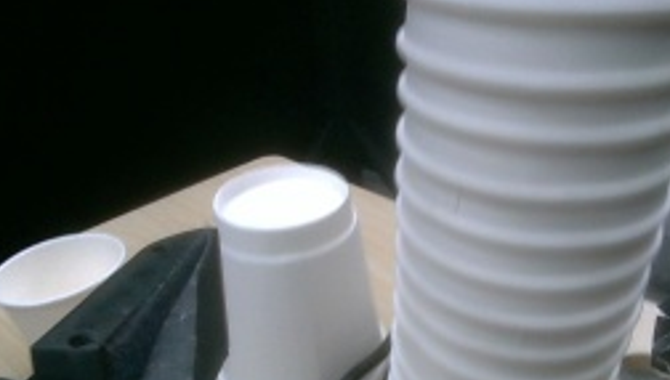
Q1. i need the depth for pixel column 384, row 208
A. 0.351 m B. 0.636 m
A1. B. 0.636 m

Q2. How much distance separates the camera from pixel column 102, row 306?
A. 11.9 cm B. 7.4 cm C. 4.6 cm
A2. B. 7.4 cm

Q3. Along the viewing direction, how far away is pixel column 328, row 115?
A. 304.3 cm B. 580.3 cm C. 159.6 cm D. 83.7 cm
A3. C. 159.6 cm

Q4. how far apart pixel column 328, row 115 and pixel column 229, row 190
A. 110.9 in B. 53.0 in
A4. B. 53.0 in

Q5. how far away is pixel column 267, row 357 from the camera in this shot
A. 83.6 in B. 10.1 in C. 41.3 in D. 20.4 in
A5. B. 10.1 in

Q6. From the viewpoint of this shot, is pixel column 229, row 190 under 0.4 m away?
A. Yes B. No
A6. A. Yes

